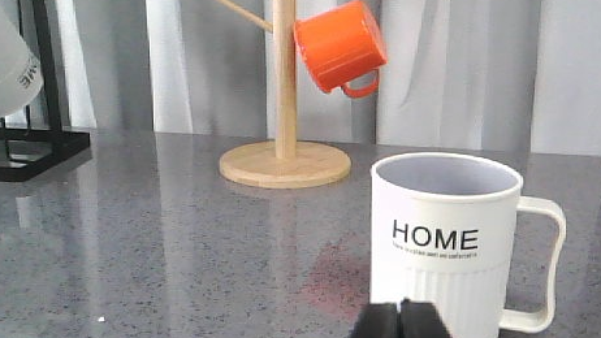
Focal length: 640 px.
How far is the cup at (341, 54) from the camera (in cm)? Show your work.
Real size ≈ 7.4 cm
Opposite edges: (307, 67), (381, 39)
Apparent size = √((381 − 307)² + (67 − 39)²) = 79 px
Distance = focal length × real size ÷ apparent size = 640 × 7.4 ÷ 79 = 59.9 cm
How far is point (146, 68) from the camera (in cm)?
79.2
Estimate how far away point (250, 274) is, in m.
0.44
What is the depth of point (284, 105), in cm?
63.8
